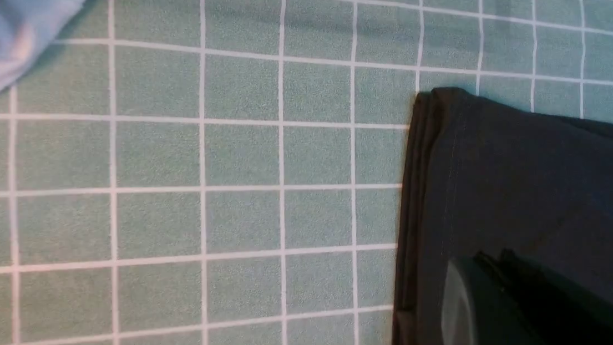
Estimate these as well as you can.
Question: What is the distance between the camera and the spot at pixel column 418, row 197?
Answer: 327 millimetres

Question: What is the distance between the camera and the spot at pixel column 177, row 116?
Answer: 274 millimetres

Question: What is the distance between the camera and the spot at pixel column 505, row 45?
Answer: 351 millimetres

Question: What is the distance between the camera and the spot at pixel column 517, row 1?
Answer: 354 millimetres

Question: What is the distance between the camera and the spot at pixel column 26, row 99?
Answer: 247 millimetres

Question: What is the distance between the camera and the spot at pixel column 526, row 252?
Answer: 359 millimetres

